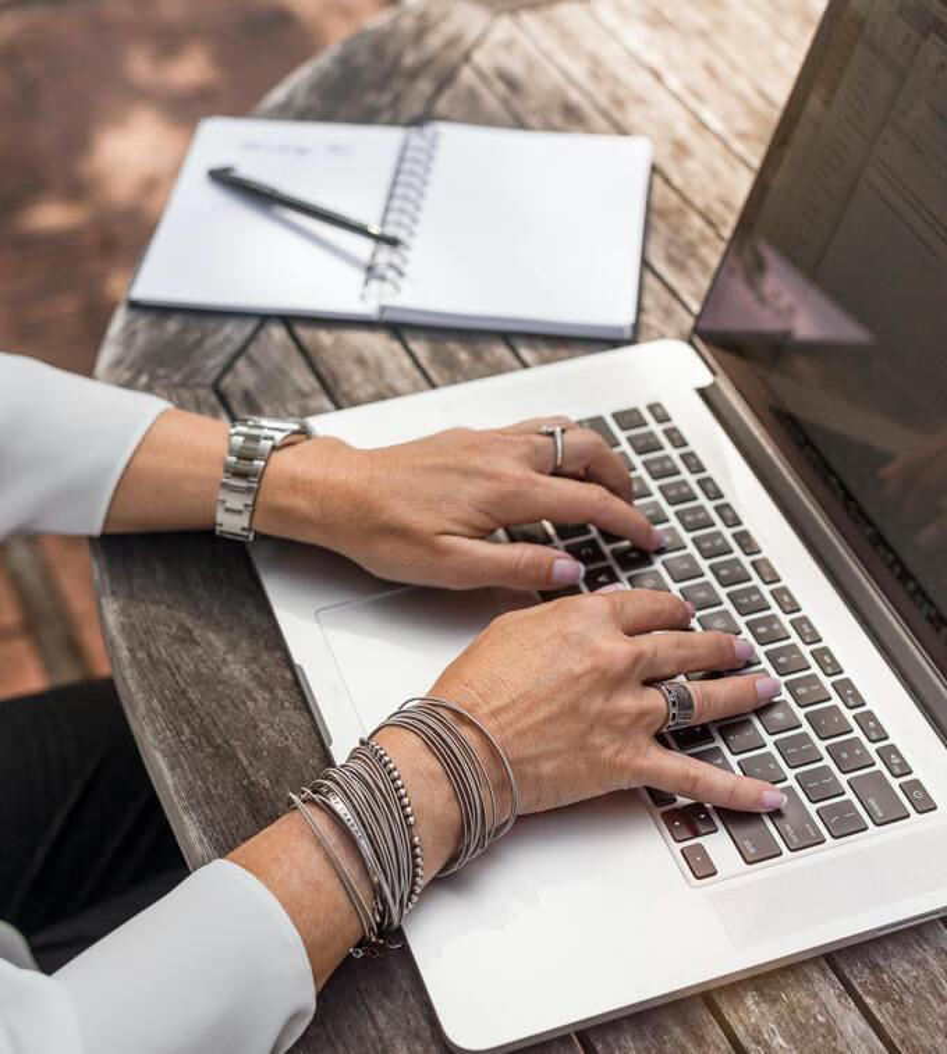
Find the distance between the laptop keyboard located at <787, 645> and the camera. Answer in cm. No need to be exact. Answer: 87
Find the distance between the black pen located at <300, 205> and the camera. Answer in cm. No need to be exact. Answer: 105
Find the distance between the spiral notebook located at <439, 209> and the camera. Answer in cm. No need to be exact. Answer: 107
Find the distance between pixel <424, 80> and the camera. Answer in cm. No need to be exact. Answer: 117
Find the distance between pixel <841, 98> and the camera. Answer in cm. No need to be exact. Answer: 87
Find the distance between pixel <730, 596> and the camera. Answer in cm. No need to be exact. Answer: 89
